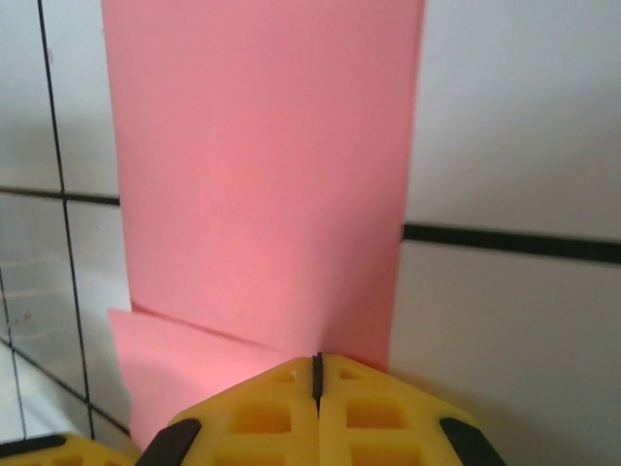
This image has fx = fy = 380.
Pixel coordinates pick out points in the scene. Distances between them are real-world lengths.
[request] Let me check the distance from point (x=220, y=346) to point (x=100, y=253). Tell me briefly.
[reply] 7.2 cm or so.
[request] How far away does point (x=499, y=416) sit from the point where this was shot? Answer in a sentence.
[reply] The camera is 7.3 cm from point (x=499, y=416).
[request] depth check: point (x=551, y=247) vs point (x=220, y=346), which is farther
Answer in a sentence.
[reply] That's point (x=220, y=346).
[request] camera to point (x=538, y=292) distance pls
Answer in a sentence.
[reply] I'd say 6.6 cm.
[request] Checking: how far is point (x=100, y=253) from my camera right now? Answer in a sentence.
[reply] Point (x=100, y=253) sits about 15.4 cm away.
